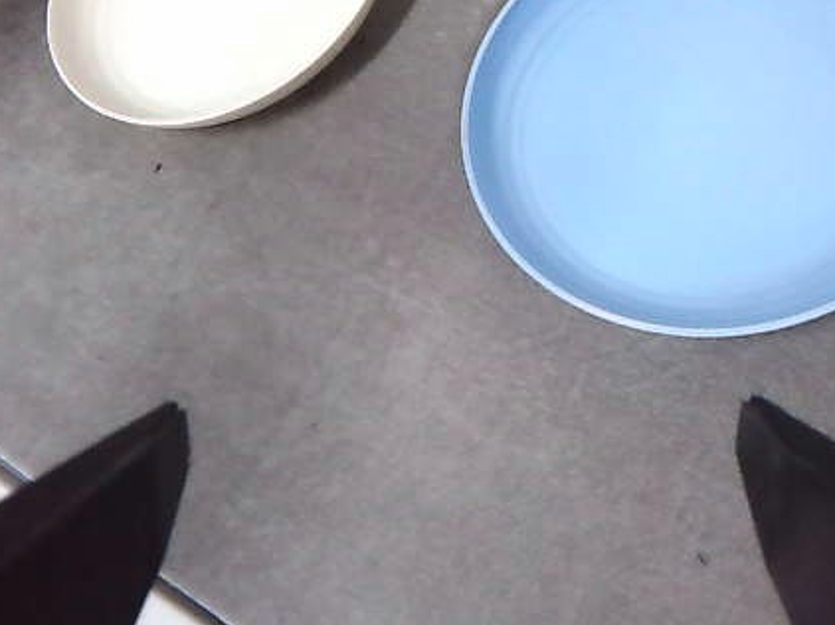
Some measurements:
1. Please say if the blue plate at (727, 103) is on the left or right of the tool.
Right
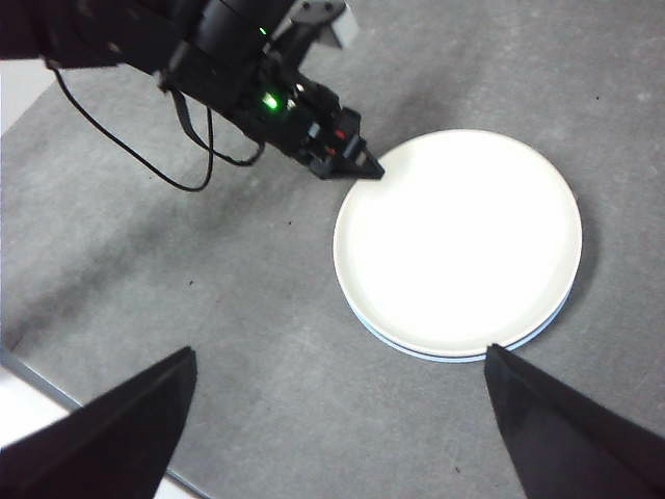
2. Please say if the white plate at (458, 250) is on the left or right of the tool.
Right
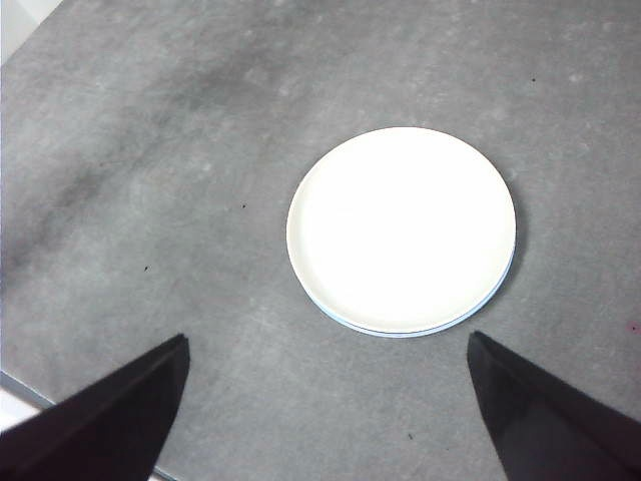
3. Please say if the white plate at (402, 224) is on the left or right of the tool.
Right
